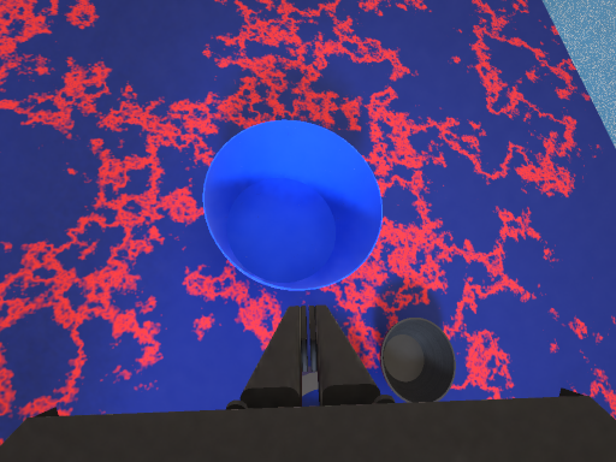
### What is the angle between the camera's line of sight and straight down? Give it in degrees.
22 deg

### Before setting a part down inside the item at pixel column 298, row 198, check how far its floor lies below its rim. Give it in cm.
9.5 cm

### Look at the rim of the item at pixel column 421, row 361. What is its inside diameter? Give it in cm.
8.7 cm

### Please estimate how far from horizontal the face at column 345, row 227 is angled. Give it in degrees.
76 deg

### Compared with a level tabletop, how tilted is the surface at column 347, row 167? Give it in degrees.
80 deg

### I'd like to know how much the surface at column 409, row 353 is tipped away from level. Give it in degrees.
0 deg

